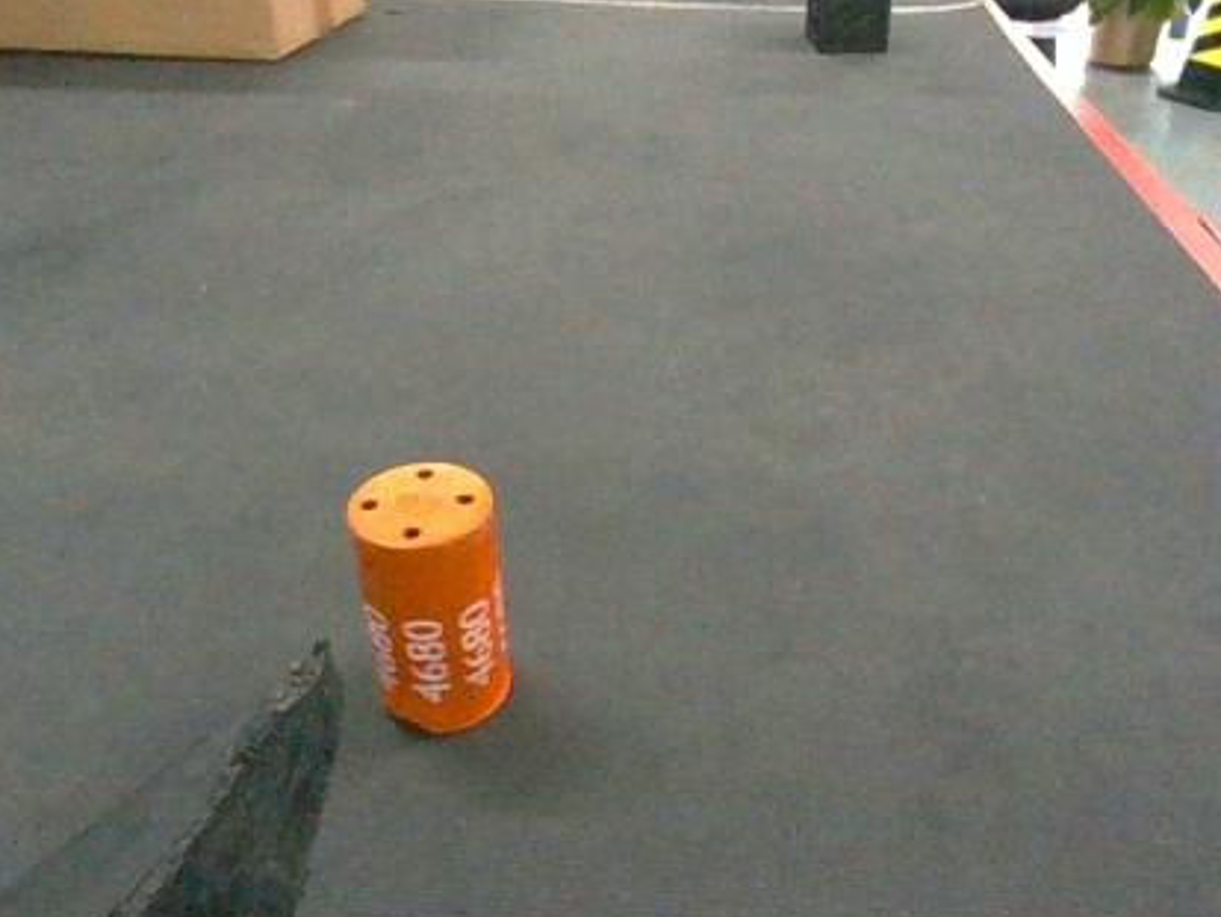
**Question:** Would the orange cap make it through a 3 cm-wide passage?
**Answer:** no

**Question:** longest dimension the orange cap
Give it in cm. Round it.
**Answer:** I make the orange cap about 9 cm.

